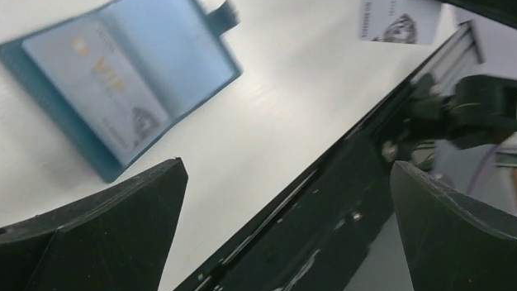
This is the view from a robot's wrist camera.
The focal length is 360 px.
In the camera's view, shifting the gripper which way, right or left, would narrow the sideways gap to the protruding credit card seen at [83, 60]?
left

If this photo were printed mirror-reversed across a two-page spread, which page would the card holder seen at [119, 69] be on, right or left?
right

